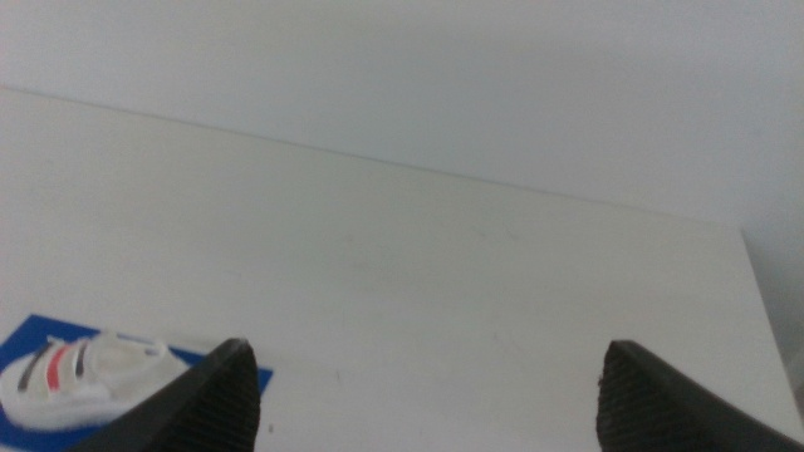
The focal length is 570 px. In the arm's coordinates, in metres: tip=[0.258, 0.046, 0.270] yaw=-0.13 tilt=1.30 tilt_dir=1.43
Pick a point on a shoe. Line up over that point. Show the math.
Shoe: pixel (76, 369)
Where the gripper would land: below the picture
Offset right in the picture ≈ -0.200 m
Offset up in the picture ≈ 0.157 m
Picture right, in the arm's axes = (cos(yaw), sin(yaw)) = (cos(-0.13), sin(-0.13)) = (0.992, -0.130)
Picture up, in the arm's axes = (-sin(yaw), cos(yaw)) = (0.130, 0.992)
Move = offset right × picture right + offset up × picture up = -0.200 × (0.992, -0.130) + 0.157 × (0.130, 0.992) = (-0.178, 0.182) m
New position = tip + move = (0.258, 0.046) + (-0.178, 0.182) = (0.080, 0.228) m
Distance to move = √((-0.178)² + 0.182²) = 0.255 m
Already lined up (within 0.02 m)? 0.255 ≥ 0.02, so no
